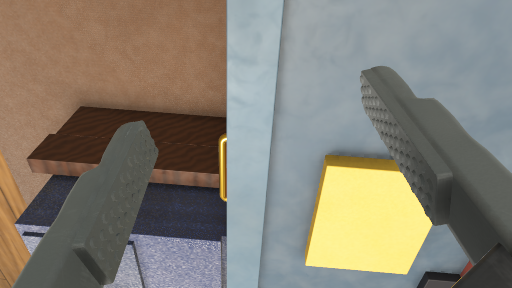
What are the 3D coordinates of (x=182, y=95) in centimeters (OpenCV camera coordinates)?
(-27.5, -18.1, 133.7)

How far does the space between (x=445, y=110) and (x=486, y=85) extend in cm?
39.3

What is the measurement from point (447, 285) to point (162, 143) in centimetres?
92.8

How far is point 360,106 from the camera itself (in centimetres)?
44.3

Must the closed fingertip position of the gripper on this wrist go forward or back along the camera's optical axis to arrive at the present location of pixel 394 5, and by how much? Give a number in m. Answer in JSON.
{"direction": "forward", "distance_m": 0.235}

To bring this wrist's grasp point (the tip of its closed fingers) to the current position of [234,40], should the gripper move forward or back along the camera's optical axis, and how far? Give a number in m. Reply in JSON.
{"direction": "forward", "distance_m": 0.259}

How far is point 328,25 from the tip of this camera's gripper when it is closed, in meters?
0.289

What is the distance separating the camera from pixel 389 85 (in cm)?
11.1

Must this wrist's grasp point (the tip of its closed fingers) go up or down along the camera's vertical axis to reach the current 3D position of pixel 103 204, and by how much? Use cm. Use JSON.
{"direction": "down", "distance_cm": 2.8}

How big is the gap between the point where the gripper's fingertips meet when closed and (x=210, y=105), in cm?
124.0

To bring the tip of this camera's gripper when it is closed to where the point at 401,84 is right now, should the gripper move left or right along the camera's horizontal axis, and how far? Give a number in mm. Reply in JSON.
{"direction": "right", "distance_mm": 46}

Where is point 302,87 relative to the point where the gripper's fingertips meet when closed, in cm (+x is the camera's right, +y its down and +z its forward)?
(5.7, -5.7, 29.8)

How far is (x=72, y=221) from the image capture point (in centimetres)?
9.1

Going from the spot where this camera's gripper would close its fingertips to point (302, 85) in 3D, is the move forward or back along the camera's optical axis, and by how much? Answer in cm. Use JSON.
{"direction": "forward", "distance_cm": 29.7}

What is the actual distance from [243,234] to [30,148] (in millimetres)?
1358

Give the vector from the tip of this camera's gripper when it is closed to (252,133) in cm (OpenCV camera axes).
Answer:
(-0.4, -0.2, 33.1)

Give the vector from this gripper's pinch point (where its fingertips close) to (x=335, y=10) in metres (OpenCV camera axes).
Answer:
(0.085, -0.129, 0.242)

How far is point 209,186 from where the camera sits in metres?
1.151

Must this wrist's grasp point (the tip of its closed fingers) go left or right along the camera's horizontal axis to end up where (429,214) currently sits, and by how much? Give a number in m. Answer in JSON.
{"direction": "right", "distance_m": 0.042}

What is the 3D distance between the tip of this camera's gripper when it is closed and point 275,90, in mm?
298
